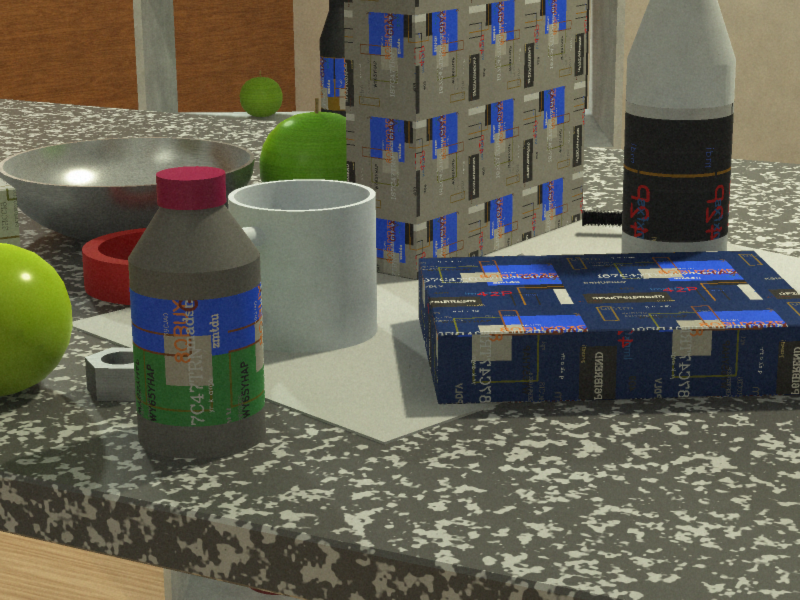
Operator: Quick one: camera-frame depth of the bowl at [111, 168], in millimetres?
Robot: 1185 mm
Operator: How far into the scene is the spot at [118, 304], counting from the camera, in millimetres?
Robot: 951 mm
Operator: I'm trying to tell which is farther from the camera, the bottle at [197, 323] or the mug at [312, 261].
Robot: The mug
